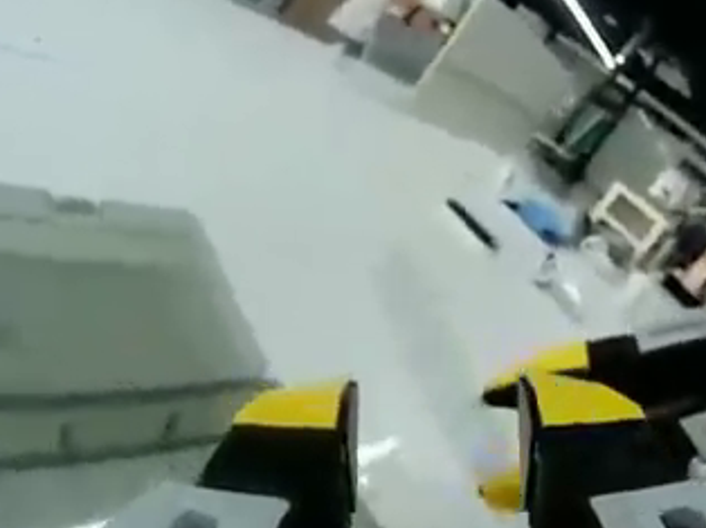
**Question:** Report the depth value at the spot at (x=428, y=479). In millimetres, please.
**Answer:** 293 mm.

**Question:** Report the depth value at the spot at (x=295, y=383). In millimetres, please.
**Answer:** 303 mm.

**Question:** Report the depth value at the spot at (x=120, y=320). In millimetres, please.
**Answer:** 222 mm.

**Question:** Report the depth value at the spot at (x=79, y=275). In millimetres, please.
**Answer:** 222 mm.

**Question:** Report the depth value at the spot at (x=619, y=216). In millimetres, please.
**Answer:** 1116 mm.

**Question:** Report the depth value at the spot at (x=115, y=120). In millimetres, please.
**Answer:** 390 mm.

